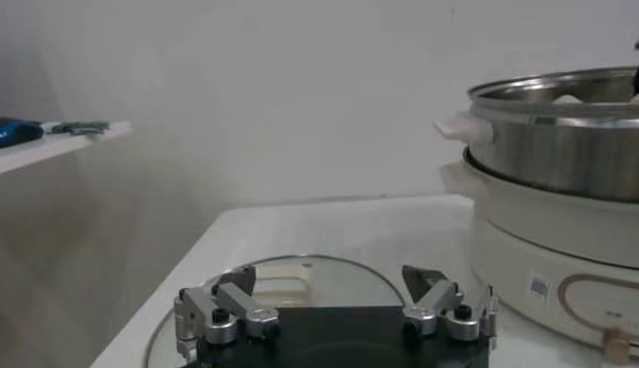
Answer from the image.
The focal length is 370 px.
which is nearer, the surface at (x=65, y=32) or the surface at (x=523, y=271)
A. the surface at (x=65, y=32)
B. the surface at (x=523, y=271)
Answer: B.
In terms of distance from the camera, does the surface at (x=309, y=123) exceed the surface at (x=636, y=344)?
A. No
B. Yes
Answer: B.
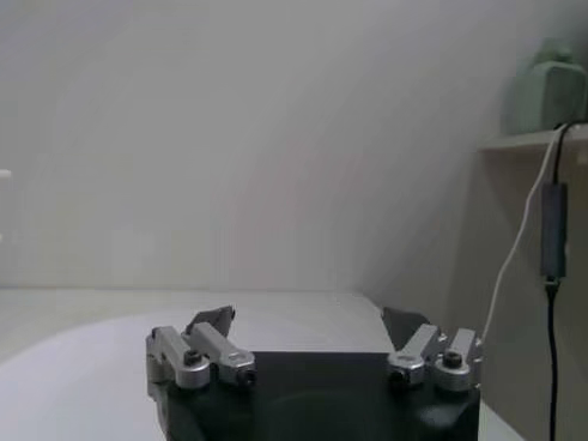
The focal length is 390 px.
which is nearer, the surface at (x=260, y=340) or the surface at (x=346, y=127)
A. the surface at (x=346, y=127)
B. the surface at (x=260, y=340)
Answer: B.
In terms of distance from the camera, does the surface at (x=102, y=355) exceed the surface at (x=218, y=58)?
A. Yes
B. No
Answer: B.
